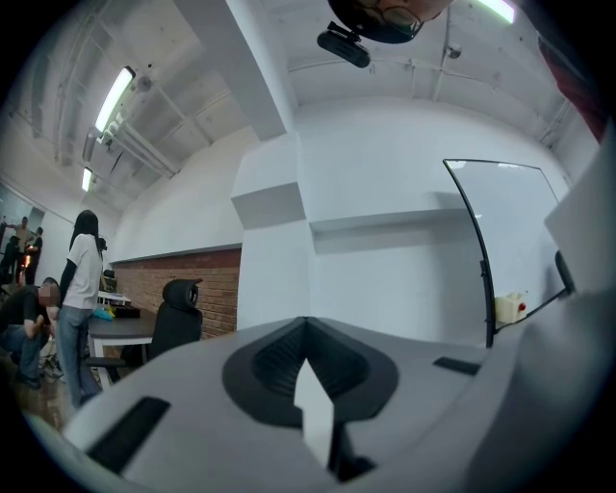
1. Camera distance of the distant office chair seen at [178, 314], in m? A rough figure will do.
0.52 metres
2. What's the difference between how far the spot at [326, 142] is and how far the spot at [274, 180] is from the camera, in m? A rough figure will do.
0.27 metres
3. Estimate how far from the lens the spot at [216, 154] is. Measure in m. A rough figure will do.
1.44 metres
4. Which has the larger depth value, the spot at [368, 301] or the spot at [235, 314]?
the spot at [235, 314]
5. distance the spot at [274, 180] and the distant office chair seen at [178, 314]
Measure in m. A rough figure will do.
0.82 metres
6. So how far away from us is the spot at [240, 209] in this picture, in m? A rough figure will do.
0.78 metres
